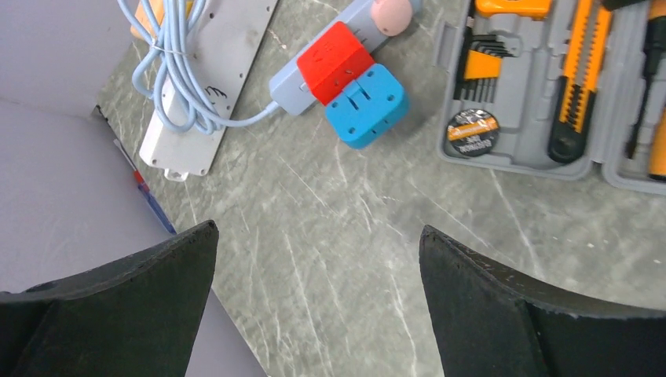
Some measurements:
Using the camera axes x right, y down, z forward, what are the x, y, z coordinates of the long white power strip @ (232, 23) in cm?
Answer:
(-11.2, -18.6, 37.6)
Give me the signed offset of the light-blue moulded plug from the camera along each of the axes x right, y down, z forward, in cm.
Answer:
(3.0, -6.8, 27.8)
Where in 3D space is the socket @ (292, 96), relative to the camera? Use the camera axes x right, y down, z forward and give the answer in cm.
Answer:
(-4.3, -10.2, 36.5)
